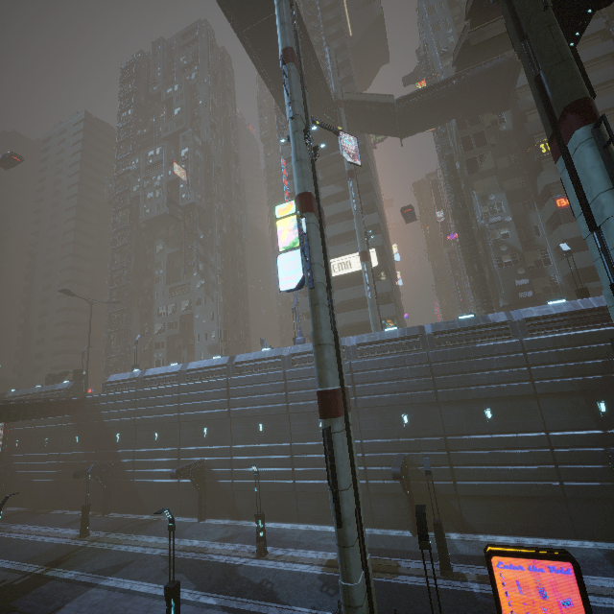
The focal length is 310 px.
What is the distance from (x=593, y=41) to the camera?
31719mm

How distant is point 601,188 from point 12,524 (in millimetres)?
52133

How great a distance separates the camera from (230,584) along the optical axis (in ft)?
57.3

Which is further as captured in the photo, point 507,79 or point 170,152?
point 170,152

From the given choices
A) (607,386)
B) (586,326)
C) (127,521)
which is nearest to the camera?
(607,386)

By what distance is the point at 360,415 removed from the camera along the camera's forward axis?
24062mm

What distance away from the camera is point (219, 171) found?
57875 millimetres

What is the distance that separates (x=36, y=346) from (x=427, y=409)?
3105 inches

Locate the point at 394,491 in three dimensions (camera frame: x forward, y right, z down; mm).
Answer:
(21984, 6286, 13225)

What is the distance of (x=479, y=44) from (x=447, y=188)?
1763 cm

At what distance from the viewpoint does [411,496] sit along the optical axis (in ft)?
69.9

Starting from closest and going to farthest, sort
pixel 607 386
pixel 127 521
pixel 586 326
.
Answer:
pixel 607 386 → pixel 586 326 → pixel 127 521

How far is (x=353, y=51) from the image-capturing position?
2013 inches

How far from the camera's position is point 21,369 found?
215ft

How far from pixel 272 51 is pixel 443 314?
193 ft

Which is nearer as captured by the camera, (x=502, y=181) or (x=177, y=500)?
(x=177, y=500)

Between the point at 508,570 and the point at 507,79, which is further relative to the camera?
the point at 507,79

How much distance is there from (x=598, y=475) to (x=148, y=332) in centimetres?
5784

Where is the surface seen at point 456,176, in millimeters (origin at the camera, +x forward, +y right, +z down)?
(37031, 17995, -15796)

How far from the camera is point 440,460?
21281 millimetres

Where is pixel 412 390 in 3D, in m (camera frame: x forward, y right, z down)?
(22.84, 7.82, 6.25)

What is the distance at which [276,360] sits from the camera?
91.9ft

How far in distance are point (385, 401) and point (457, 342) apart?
271 inches
